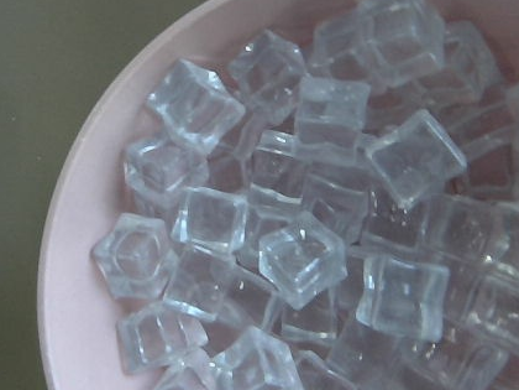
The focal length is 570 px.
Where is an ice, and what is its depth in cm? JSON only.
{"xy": [135, 256], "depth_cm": 21.4}
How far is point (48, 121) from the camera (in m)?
0.305
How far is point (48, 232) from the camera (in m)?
0.186
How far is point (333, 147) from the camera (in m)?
0.206
